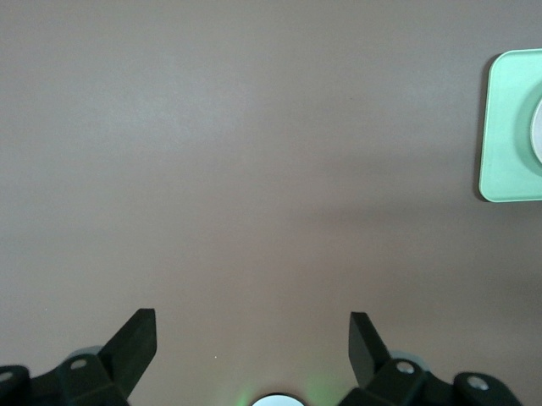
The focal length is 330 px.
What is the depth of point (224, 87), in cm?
58.5
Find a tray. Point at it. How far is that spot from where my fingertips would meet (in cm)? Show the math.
Where the fingertips would meet: pixel (253, 330), depth ≈ 16.4 cm
Tray: pixel (511, 168), depth ≈ 60.6 cm
Ahead = object depth − fingertip depth = 60.6 − 16.4 = 44.2 cm
Right of the fingertips ≈ 45.3 cm
Down from the fingertips ≈ -13.3 cm
Straight-line distance = √(ahead² + right² + down²) = √(44.2² + 45.3² + (-13.3)²) = 64.7 cm
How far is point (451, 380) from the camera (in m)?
0.71
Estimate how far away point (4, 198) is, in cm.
63.5
